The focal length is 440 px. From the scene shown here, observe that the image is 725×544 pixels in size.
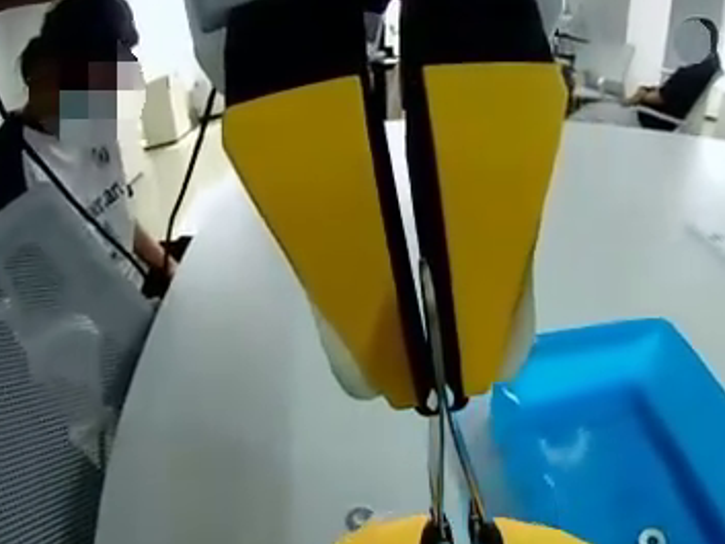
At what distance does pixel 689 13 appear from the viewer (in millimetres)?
2659

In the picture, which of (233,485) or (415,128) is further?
(233,485)

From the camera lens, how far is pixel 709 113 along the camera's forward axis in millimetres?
2897

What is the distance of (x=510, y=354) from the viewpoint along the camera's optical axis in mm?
56

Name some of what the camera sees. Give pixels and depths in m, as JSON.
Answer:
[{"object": "container", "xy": [608, 417], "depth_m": 0.217}]

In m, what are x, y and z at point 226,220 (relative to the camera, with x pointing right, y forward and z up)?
(-0.162, 0.496, 0.062)

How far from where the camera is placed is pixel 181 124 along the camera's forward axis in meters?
4.02

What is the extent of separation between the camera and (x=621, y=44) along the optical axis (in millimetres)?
2794

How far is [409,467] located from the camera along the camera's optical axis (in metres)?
0.21

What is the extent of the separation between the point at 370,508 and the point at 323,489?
0.03 m

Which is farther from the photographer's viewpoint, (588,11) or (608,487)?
(588,11)

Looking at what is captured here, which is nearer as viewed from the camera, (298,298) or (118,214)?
(298,298)

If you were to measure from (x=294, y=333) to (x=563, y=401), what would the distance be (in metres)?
0.19

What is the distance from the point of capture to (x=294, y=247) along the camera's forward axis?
57mm

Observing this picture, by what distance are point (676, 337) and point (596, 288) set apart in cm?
13.0

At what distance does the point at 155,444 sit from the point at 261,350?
0.10m

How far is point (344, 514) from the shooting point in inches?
7.69

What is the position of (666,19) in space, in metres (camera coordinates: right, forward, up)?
(2.525, 2.753, 2.465)
